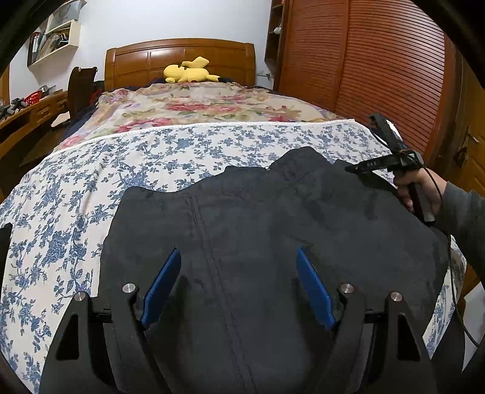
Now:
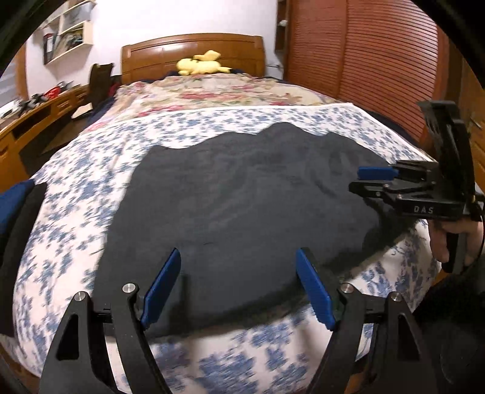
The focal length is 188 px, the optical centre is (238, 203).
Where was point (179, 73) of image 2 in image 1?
[166, 80]
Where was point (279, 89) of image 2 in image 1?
[275, 101]
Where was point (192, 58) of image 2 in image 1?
[180, 64]
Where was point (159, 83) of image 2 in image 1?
[143, 91]
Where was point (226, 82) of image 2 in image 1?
[216, 91]
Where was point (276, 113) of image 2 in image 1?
[279, 132]
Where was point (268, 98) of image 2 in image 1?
[265, 112]
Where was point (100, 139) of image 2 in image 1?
[72, 161]
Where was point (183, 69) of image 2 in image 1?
[170, 76]
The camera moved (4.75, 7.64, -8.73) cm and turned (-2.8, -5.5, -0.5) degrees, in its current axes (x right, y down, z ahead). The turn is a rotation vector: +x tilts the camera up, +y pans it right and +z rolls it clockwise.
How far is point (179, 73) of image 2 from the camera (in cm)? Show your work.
In image 1: (166, 80)
Lens distortion: too large to triangulate
Depth by eye: about 125.6 cm
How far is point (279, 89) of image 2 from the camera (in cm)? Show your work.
In image 1: (275, 101)
Lens distortion: too large to triangulate
Depth by eye: about 97.6 cm
